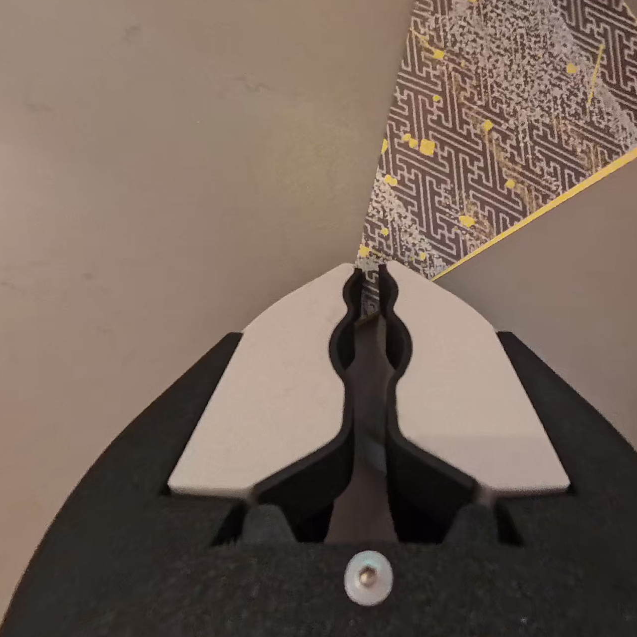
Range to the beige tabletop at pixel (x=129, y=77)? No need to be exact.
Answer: 162 millimetres
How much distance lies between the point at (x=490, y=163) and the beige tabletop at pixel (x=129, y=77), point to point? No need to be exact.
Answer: 142 millimetres
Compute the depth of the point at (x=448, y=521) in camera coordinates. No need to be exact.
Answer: 70 millimetres
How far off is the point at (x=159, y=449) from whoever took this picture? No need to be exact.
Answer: 74 millimetres
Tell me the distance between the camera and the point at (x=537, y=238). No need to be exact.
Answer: 134 millimetres
